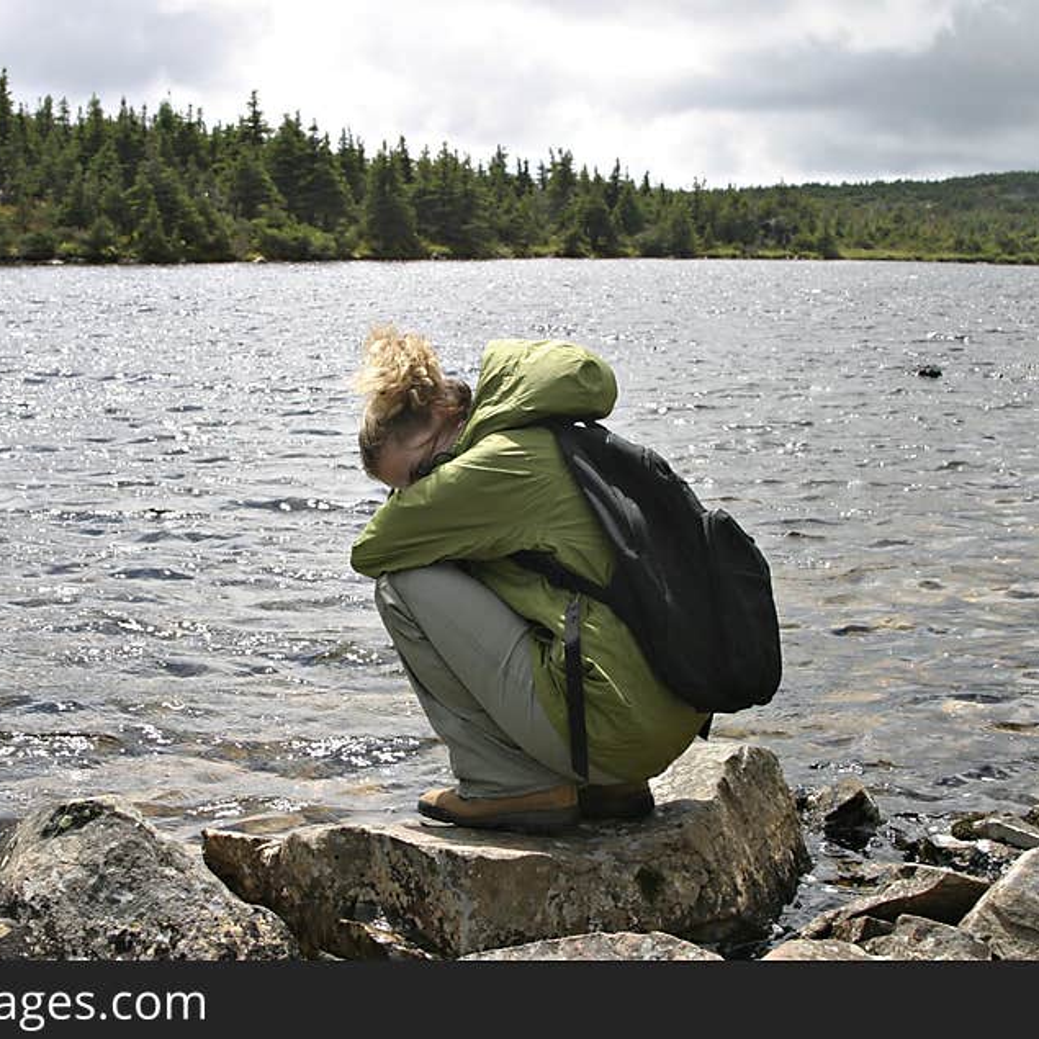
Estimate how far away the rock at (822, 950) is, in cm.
524.2
